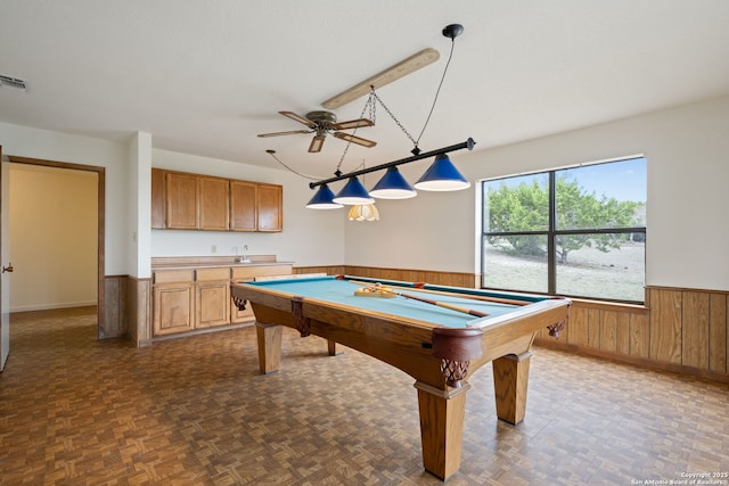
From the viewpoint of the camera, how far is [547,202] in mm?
4289

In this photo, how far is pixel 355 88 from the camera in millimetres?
2791

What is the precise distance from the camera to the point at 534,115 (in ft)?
11.3

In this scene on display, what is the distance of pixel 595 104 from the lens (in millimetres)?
3170

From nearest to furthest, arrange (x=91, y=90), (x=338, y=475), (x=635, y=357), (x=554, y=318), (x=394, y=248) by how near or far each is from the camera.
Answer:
(x=338, y=475) < (x=554, y=318) < (x=91, y=90) < (x=635, y=357) < (x=394, y=248)

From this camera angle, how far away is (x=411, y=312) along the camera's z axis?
207cm

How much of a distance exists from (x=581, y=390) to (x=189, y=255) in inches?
198

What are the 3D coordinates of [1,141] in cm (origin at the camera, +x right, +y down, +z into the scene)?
(-399, -111, 380)

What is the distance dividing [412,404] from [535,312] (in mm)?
1239

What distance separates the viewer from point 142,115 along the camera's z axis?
11.5 feet

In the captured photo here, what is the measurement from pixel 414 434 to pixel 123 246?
4.40m

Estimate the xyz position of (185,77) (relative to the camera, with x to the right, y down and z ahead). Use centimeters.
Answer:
(-141, -129, 271)

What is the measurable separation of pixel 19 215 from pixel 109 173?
116 inches

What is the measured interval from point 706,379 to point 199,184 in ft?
19.7

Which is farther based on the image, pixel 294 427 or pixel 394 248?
pixel 394 248

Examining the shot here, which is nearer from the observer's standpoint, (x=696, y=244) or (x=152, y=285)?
(x=696, y=244)

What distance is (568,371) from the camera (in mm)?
3342

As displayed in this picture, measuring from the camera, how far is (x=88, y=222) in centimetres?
650

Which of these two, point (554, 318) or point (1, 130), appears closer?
point (554, 318)

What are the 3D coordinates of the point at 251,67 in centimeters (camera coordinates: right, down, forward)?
(-83, -129, 254)

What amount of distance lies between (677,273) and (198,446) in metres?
4.28

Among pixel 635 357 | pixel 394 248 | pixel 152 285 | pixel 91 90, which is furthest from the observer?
pixel 394 248

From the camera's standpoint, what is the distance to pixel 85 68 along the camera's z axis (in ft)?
8.47
